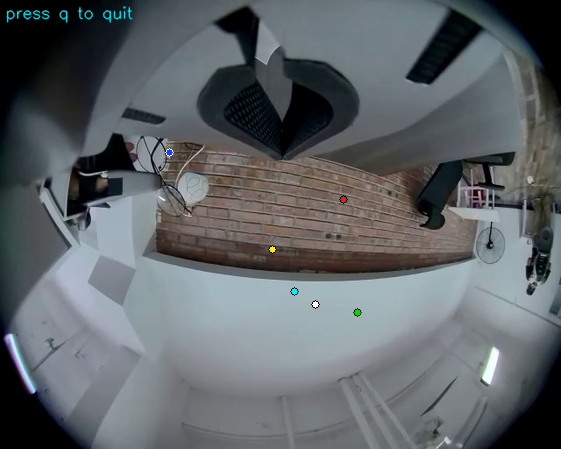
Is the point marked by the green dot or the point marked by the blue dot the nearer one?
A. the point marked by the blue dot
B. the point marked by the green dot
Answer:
A. the point marked by the blue dot
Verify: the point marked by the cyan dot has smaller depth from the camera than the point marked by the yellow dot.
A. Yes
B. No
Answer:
A. Yes
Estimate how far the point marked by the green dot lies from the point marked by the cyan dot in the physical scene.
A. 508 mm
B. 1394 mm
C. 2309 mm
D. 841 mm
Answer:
A. 508 mm
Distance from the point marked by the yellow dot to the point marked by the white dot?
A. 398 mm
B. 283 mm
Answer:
A. 398 mm
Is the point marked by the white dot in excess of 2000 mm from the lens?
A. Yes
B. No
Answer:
B. No
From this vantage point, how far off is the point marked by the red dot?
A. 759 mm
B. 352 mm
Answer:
A. 759 mm
